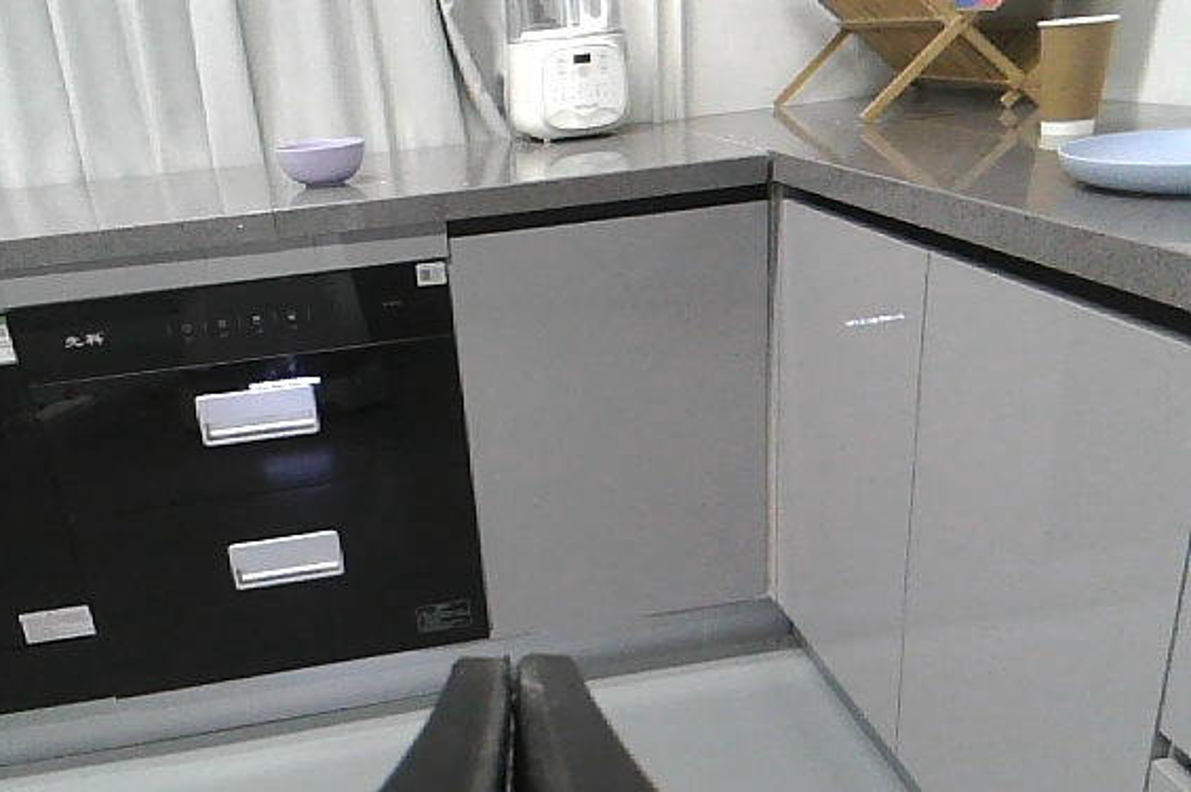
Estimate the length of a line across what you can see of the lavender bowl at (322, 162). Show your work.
True span ≈ 11.5 cm
Edge pixels: (282, 165), (362, 160)
Span in pixels = √((362 − 282)² + (165 − 160)²) = 80 px
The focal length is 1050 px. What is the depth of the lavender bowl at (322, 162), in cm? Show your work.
Distance = focal length × true span ÷ span in pixels = 1050 × 11.5 ÷ 80 = 150.9 cm
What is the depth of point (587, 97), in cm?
179.5
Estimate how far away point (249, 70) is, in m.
1.91
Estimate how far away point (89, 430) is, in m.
1.48
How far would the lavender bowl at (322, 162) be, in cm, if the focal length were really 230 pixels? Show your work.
Distance = focal length × true span ÷ span in pixels = 230 × 11.5 ÷ 80 = 33.1 cm
